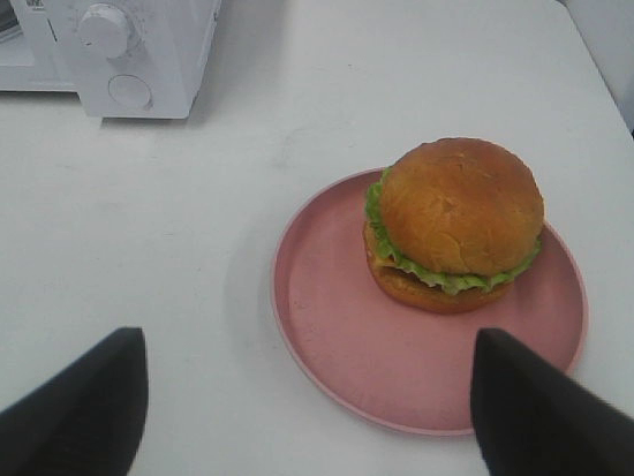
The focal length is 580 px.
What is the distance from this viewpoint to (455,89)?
56.6 cm

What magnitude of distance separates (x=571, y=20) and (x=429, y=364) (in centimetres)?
47.6

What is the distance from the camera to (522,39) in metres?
0.623

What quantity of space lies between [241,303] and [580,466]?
0.339 metres

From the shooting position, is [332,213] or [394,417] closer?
[394,417]

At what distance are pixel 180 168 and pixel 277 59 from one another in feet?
0.595

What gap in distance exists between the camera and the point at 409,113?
543 mm

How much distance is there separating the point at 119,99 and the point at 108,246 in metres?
0.138

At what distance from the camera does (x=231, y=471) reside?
338 mm

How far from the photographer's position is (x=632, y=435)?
82 millimetres

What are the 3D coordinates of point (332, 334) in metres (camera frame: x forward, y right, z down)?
(0.389, 0.010, 0.065)

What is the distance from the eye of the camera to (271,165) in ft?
1.632

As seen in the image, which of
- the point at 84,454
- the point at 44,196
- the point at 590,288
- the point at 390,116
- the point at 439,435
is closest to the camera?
the point at 84,454

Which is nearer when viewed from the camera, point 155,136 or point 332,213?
point 332,213

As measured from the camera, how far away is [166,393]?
1.207ft

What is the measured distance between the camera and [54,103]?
55.0 centimetres

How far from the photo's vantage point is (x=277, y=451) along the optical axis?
1.131ft

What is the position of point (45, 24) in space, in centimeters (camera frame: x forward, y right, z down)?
(44.3, -21.0, -16.5)

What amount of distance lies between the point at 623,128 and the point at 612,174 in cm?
6.7

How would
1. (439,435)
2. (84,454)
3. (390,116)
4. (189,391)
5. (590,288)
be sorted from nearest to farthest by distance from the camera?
(84,454) < (439,435) < (189,391) < (590,288) < (390,116)

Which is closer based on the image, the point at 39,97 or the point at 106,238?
the point at 106,238

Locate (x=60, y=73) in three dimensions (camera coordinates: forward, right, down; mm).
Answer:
(478, -214, -138)

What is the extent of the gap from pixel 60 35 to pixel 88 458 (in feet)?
1.444
